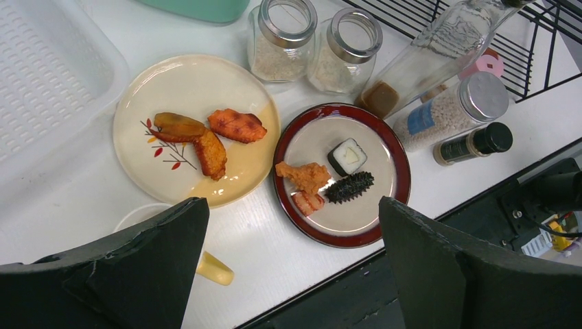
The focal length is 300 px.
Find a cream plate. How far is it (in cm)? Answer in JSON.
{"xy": [193, 85], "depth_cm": 39.8}
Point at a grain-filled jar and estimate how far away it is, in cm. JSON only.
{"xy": [471, 103], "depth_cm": 32.8}
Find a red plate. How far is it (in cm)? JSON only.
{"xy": [342, 225], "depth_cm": 40.9}
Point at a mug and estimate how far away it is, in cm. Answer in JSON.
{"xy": [213, 270], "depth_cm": 28.2}
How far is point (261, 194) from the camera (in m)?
0.400
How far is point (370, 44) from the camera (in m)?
0.363
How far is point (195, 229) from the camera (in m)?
0.134
